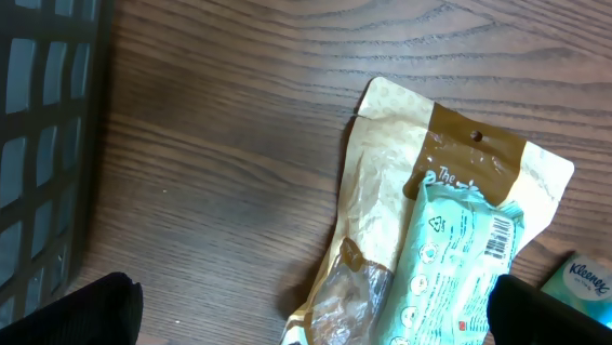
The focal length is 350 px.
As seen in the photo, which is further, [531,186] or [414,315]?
[531,186]

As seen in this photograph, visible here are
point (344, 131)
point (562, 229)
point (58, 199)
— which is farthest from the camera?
point (562, 229)

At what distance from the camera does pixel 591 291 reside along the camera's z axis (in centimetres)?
22.8

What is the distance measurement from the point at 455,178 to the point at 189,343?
0.231 m

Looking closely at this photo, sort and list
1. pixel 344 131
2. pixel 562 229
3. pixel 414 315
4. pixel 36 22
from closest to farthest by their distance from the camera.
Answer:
pixel 36 22, pixel 414 315, pixel 344 131, pixel 562 229

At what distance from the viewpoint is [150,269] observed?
0.831 feet

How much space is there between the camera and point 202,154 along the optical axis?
0.756ft

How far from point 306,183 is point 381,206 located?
0.053m

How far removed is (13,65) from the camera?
4.53 inches

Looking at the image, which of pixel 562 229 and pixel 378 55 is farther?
pixel 562 229

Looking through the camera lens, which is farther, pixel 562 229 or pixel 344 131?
pixel 562 229

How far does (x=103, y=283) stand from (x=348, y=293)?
171 millimetres

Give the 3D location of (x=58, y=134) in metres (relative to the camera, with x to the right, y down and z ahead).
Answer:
(-0.113, -0.017, 0.158)

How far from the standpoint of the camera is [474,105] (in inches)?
8.90

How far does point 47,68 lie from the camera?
0.135 m

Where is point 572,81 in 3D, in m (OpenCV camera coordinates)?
(0.171, -0.058, 0.224)

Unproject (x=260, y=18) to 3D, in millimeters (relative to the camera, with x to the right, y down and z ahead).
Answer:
(-28, -92, 208)

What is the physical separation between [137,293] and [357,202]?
0.145 m

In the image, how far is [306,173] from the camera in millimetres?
236

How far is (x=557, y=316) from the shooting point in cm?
7.0

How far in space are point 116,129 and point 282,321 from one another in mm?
181

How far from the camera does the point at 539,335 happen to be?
74 mm

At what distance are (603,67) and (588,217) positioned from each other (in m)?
0.104
